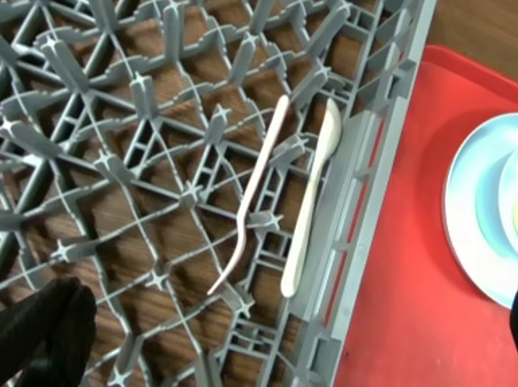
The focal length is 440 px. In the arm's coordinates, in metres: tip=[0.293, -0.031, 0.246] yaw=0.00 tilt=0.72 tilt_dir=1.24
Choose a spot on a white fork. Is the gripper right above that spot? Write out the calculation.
White fork: pixel (250, 188)
Spot straight below the gripper: (211, 258)
Offset right in the picture ≈ 0.025 m
Offset up in the picture ≈ 0.051 m
Picture right, in the arm's axes = (cos(yaw), sin(yaw)) = (cos(0.00), sin(0.00)) = (1.000, 0.000)
Picture up, in the arm's axes = (-sin(yaw), cos(yaw)) = (0.000, 1.000)
Move = offset right × picture right + offset up × picture up = 0.025 × (1.000, 0.000) + 0.051 × (0.000, 1.000) = (0.025, 0.051) m
Goal = tip + move = (0.293, -0.031) + (0.025, 0.051) = (0.318, 0.020) m
Length of the move = √(0.025² + 0.051²) = 0.057 m
Lined up (within 0.02 m)? 0.057 ≥ 0.02, so no
